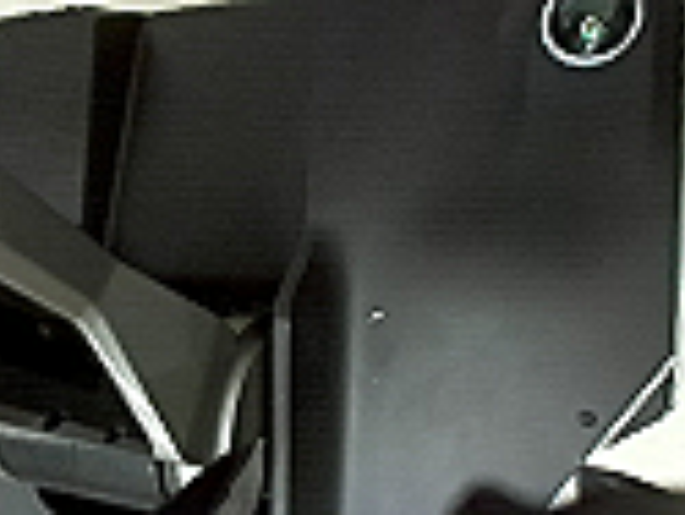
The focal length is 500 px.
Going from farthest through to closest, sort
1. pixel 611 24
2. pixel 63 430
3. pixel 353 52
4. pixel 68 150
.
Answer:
pixel 68 150 → pixel 353 52 → pixel 611 24 → pixel 63 430

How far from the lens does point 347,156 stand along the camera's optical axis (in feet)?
1.077

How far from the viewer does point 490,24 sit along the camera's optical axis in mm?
308

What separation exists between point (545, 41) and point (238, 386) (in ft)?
0.880

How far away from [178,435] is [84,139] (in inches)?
10.79

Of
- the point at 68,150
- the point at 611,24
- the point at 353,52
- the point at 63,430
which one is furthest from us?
the point at 68,150

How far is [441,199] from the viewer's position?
31.5cm

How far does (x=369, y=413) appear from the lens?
0.317m

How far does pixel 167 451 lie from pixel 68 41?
1.152 feet

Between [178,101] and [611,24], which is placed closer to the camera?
[611,24]

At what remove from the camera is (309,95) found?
37.9cm

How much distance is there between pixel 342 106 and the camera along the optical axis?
33.1 centimetres

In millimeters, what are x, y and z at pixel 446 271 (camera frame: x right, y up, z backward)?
(66, -9, -313)

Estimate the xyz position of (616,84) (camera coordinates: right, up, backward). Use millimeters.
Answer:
(160, 101, -289)

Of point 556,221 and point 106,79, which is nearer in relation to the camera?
point 556,221

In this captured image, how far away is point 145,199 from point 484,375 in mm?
305

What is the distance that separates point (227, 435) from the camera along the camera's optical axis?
262 mm

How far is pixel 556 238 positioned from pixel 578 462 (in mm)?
133

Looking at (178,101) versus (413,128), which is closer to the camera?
(413,128)

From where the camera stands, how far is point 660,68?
28.3cm

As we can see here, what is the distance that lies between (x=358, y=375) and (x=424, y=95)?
0.185 m

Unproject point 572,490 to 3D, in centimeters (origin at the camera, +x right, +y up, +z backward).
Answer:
(13.7, -13.9, -29.4)

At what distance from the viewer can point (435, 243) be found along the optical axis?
1.034 feet
